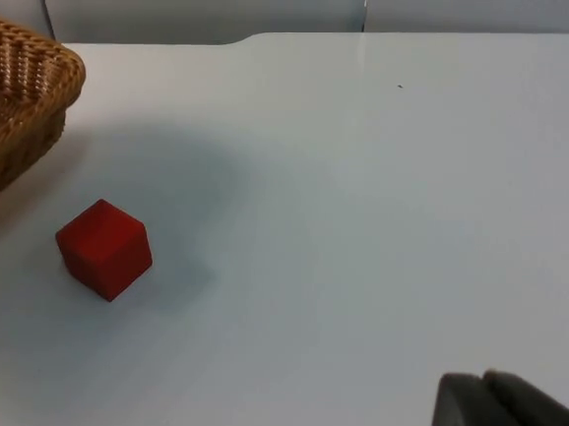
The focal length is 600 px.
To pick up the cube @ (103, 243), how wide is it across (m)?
0.069 m
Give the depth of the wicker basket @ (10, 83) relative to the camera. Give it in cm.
57.5 cm
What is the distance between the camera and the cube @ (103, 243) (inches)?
18.0 in
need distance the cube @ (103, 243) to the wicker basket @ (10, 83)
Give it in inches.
8.9 in
